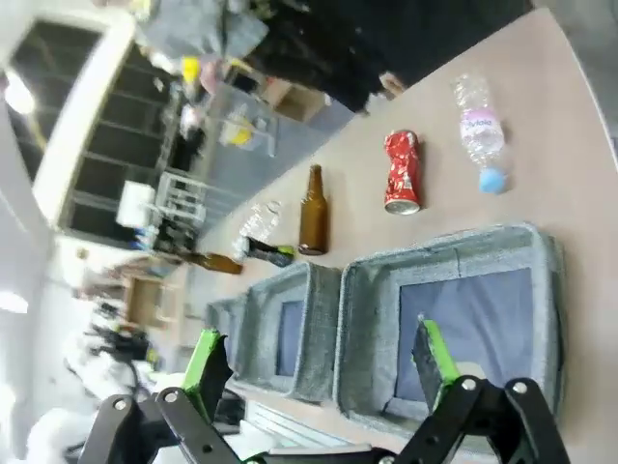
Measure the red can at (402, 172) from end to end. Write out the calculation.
Actual span ~ 12.9 cm
Edges: (402, 130), (402, 214)
Span in the image = 214 - 130 = 84 px
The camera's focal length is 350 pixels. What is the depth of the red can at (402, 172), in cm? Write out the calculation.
Distance from the camera = focal length * actual span / span in the image = 350 * 12.9 / 84 = 53.8 cm
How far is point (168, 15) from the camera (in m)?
1.06
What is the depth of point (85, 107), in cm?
375.4
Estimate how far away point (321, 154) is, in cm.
79.5
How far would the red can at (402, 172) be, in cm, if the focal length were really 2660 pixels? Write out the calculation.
Distance from the camera = focal length * actual span / span in the image = 2660 * 12.9 / 84 = 408.5 cm
